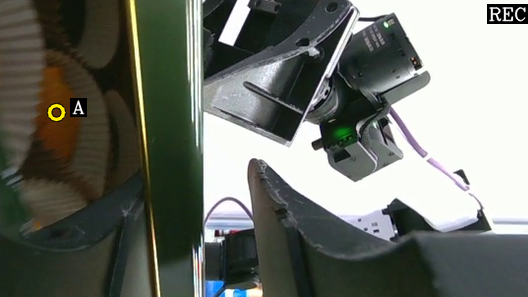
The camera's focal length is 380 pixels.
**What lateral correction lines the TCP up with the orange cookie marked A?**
Roughly 7.2 centimetres left.

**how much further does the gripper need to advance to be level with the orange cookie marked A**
3.3 centimetres or so.

